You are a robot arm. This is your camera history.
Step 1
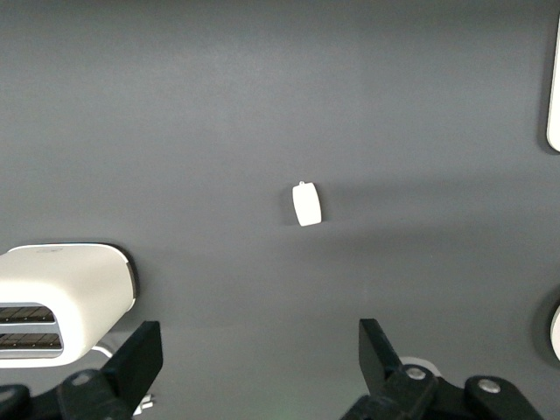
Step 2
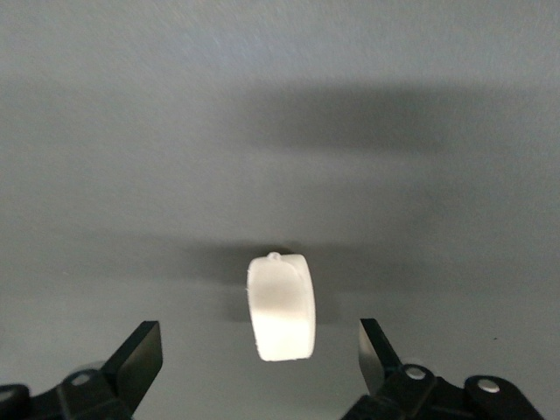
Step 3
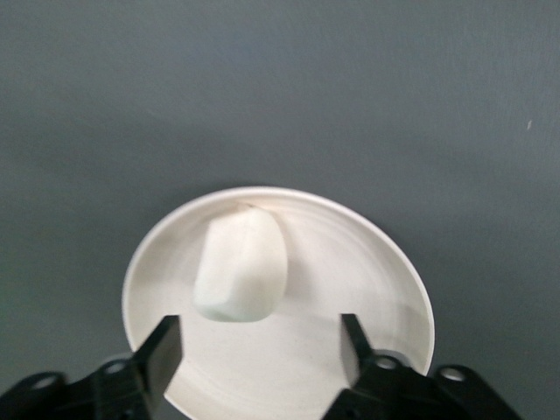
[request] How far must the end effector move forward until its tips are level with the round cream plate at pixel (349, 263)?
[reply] about 2.1 inches
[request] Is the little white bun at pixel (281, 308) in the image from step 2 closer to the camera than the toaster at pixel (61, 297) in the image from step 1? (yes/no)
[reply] yes
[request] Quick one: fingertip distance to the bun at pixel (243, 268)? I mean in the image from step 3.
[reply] about 1.5 inches
